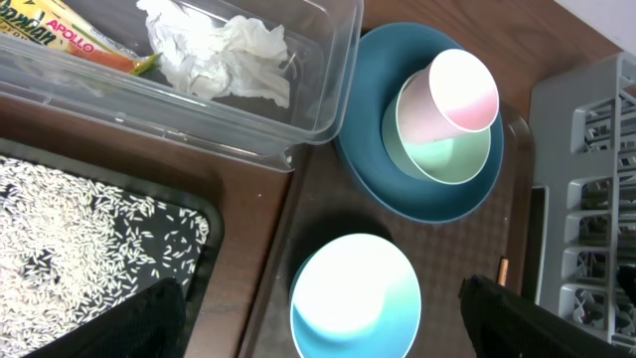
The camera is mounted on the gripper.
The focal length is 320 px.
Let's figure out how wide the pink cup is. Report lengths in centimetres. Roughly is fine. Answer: 9
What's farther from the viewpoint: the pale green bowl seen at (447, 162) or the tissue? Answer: pale green bowl
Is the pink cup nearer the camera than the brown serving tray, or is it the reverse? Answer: pink cup
